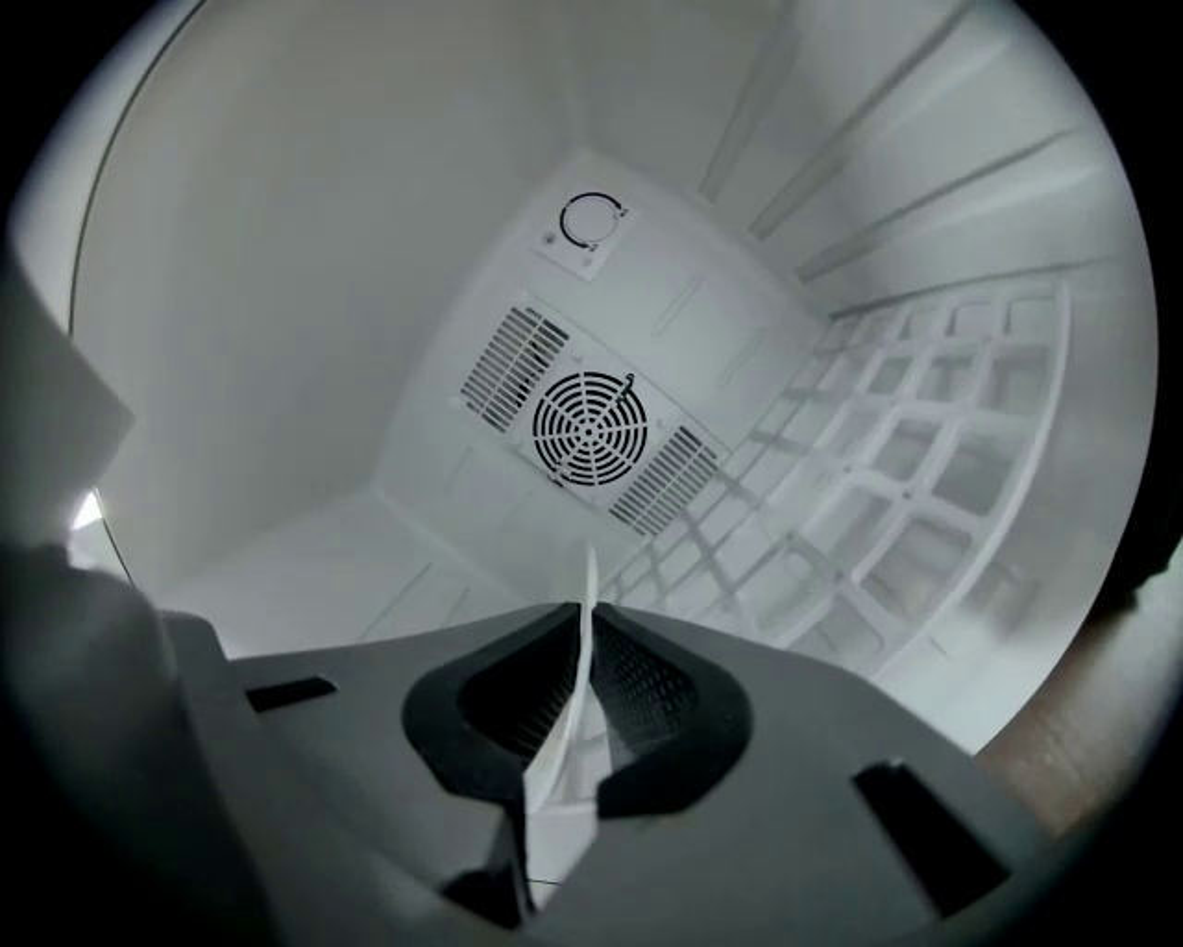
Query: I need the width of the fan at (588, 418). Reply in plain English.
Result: The fan at (588, 418): about 84 millimeters.
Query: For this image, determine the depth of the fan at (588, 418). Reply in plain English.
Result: Roughly 199 millimeters from the viewpoint.
